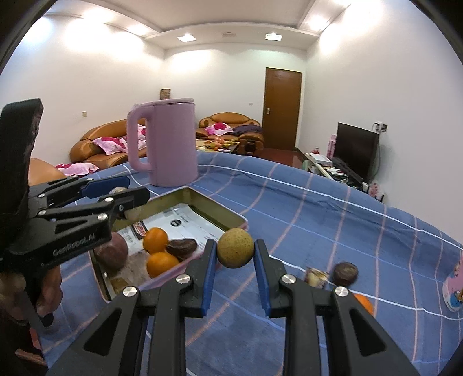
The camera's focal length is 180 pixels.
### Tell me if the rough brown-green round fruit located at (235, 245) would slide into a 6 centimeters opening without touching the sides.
yes

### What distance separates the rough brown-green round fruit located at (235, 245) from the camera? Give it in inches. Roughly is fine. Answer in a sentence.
Seen from the camera, the rough brown-green round fruit located at (235, 245) lies at a depth of 4 inches.

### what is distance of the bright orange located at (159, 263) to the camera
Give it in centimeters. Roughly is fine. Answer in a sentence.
From the viewpoint of this photo, the bright orange located at (159, 263) is 18 centimeters away.

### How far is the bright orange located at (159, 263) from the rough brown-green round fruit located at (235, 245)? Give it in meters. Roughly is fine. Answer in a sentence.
The estimated distance from the rough brown-green round fruit located at (235, 245) to the bright orange located at (159, 263) is 0.12 meters.

